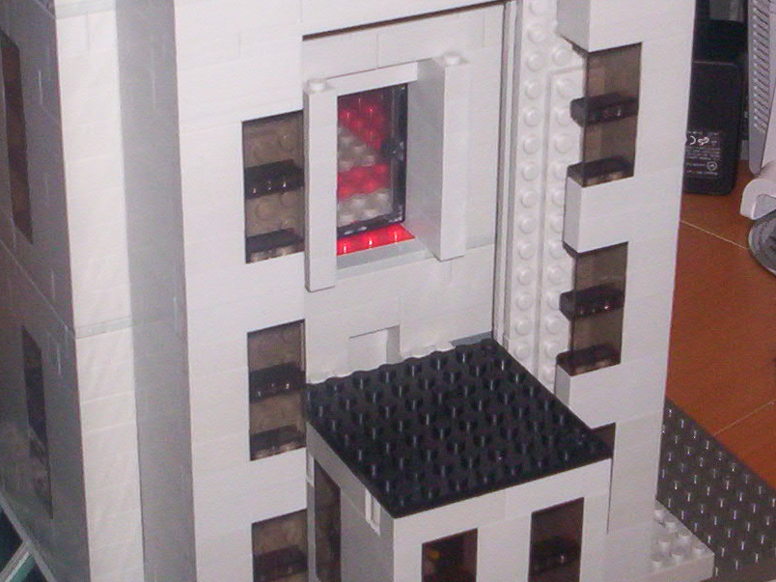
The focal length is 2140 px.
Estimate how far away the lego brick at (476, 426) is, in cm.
57.2
